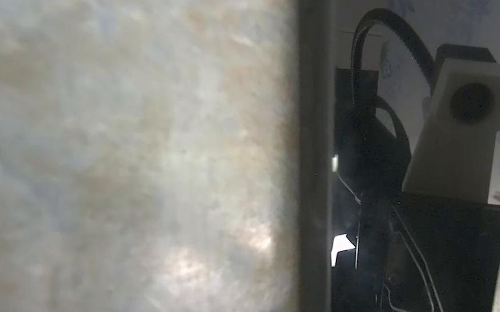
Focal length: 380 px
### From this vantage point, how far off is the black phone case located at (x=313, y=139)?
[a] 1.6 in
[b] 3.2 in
[b]

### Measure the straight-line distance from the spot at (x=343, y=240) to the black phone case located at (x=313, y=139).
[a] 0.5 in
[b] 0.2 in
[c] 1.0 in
[c]

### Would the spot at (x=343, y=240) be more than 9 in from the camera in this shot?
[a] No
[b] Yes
[a]

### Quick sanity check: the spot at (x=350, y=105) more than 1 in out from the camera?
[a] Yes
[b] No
[a]

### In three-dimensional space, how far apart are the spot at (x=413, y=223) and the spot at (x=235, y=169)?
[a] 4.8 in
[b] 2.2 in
[b]

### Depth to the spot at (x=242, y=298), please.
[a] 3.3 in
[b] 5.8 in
[a]

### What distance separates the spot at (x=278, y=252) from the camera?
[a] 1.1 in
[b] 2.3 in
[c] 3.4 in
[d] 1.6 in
[c]

